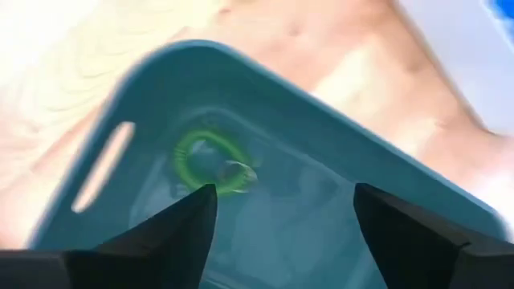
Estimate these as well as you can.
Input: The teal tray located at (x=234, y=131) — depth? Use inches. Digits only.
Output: 6.9
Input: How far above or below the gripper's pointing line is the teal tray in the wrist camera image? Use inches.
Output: up by 0.2
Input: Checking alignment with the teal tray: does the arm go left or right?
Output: left
